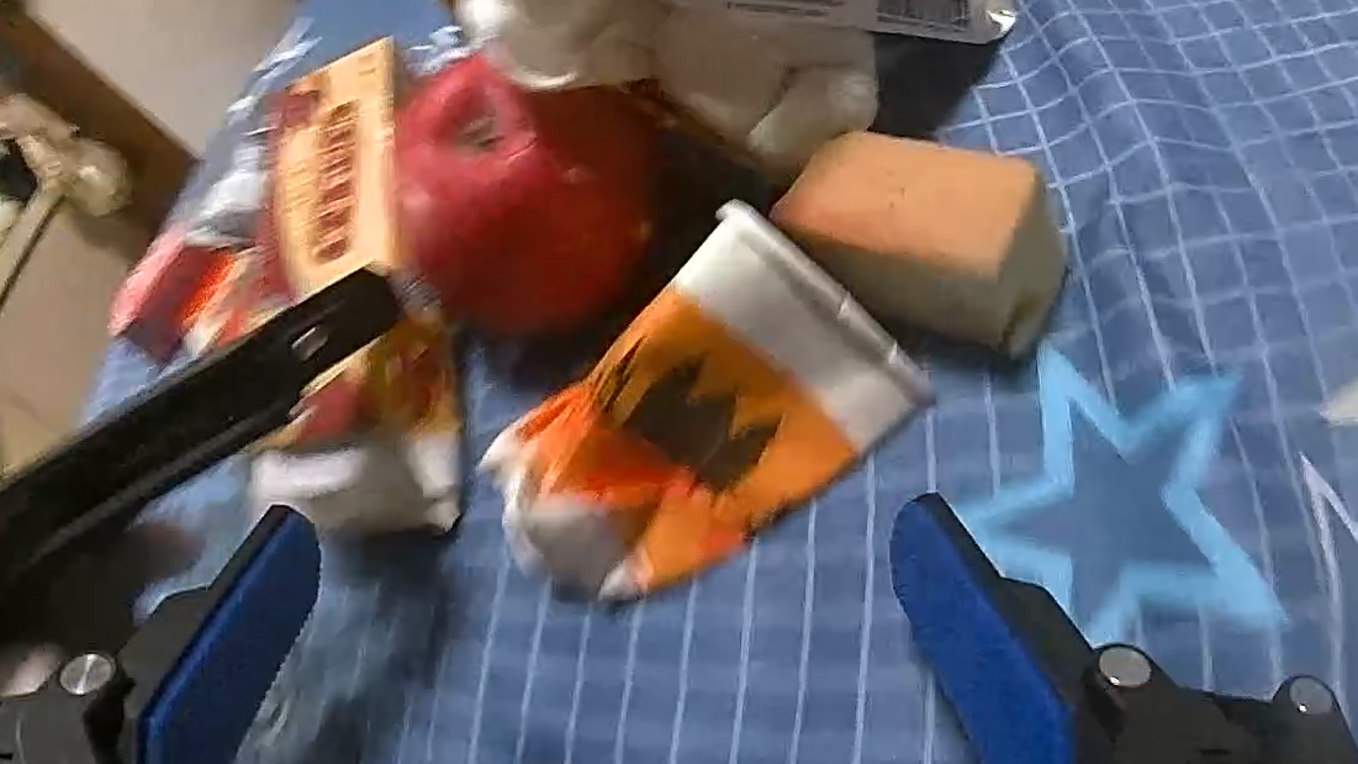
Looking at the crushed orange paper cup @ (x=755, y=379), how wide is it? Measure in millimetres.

50

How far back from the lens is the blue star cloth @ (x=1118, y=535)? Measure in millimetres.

106

